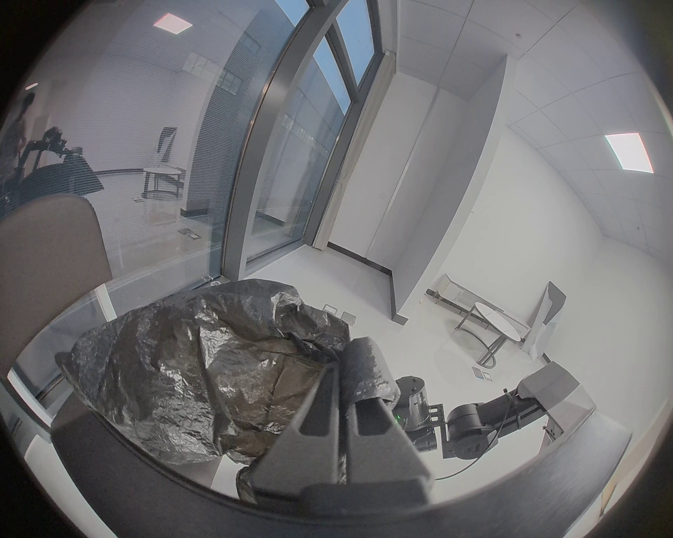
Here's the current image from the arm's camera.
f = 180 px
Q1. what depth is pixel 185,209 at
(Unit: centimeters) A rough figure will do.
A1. ~73cm

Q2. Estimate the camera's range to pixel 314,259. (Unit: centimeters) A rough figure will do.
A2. ~228cm

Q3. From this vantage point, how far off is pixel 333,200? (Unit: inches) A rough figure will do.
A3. ~92in

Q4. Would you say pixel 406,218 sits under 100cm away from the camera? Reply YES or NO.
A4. NO

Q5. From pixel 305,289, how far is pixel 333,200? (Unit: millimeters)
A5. ~1337mm

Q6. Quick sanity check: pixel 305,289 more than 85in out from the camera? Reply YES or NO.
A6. NO

